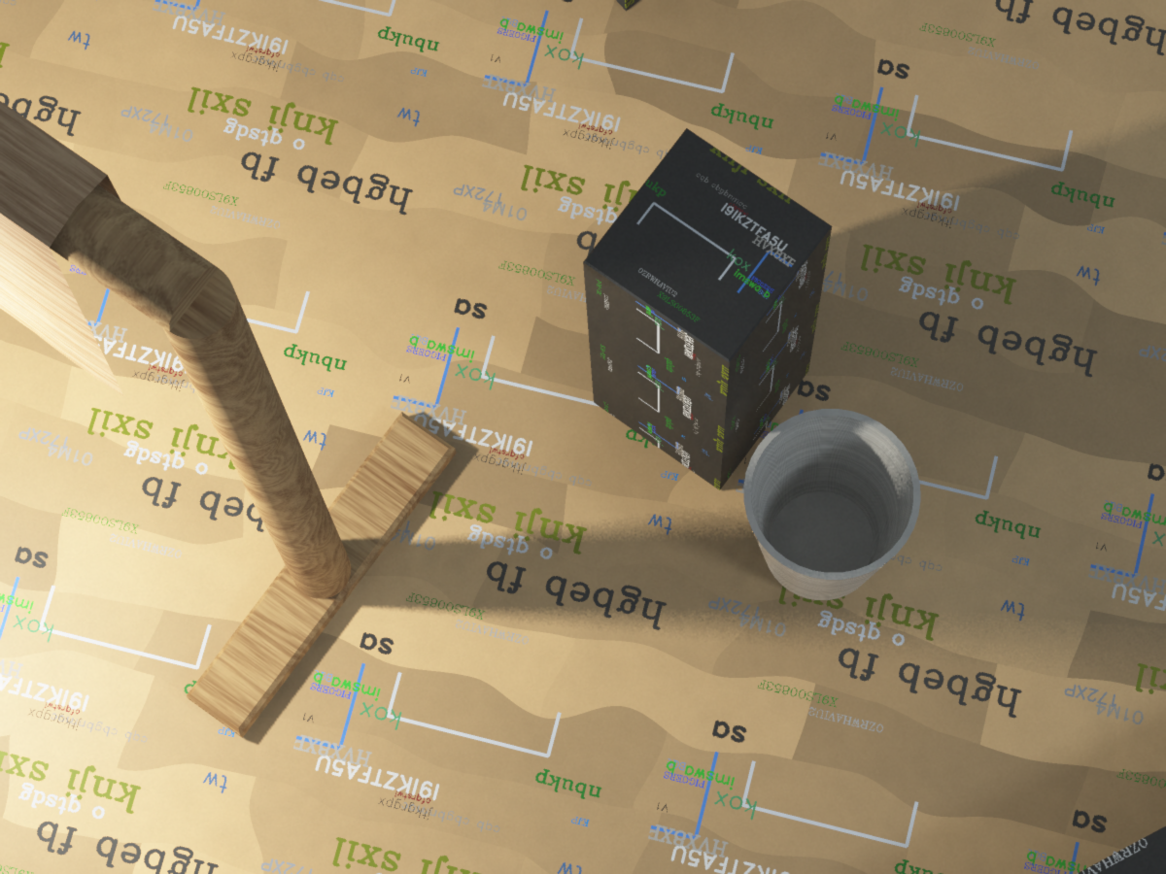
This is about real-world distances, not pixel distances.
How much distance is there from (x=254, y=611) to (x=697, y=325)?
280 mm

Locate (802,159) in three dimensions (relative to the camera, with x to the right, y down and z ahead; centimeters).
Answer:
(10.2, -12.9, 142.6)

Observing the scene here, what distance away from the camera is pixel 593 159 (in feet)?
4.685

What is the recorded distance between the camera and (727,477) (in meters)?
1.378

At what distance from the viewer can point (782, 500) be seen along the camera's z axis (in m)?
1.368

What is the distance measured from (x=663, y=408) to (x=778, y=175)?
0.524 feet

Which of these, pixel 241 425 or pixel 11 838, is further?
pixel 11 838

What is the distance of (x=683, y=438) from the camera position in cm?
134.4

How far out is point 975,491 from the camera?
1381mm

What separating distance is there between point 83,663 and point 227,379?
0.369 meters

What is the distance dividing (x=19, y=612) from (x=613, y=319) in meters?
0.320

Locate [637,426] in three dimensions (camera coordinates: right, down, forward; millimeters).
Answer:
(25, -5, 1380)

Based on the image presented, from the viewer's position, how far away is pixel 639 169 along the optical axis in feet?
4.679

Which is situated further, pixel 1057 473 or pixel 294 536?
pixel 1057 473

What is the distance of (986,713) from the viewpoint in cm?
135.4

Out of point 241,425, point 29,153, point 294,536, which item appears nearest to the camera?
point 29,153

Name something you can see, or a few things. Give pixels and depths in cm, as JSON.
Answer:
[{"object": "box", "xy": [703, 307], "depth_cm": 119.8}]

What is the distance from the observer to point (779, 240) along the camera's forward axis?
1205 mm
